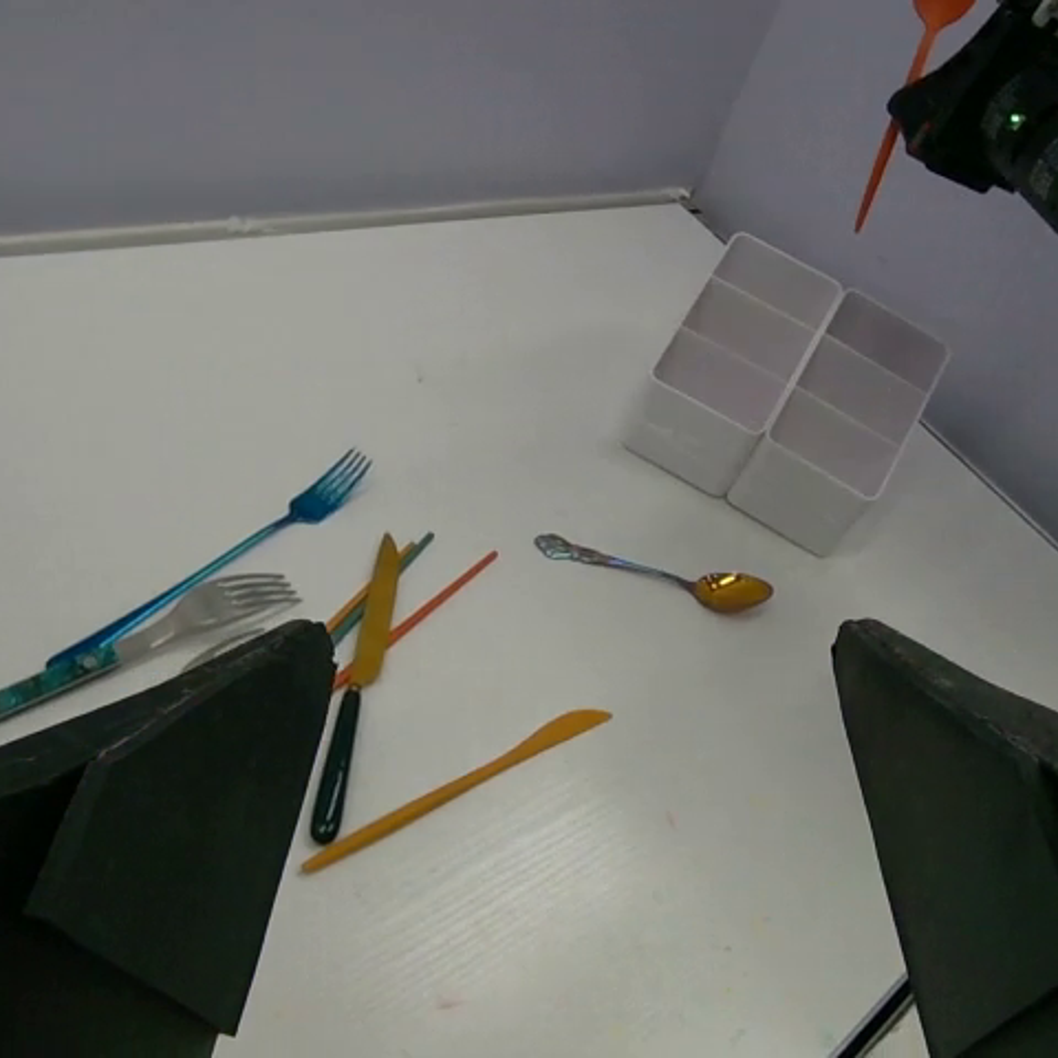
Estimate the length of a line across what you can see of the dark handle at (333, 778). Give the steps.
Actual size ≈ 8.1 cm
Opposite edges: (321, 843), (351, 687)
Size in the image = sqrt((351 - 321)^2 + (843 - 687)^2) = 159 px
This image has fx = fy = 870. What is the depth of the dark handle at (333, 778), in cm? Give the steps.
Distance from the camera = focal length * actual size / size in the image = 870 * 8.1 / 159 = 44.3 cm
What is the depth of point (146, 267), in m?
0.62
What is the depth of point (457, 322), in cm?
70.5
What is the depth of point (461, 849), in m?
0.43
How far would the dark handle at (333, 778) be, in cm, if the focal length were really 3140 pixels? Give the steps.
Distance from the camera = focal length * actual size / size in the image = 3140 * 8.1 / 159 = 160.0 cm
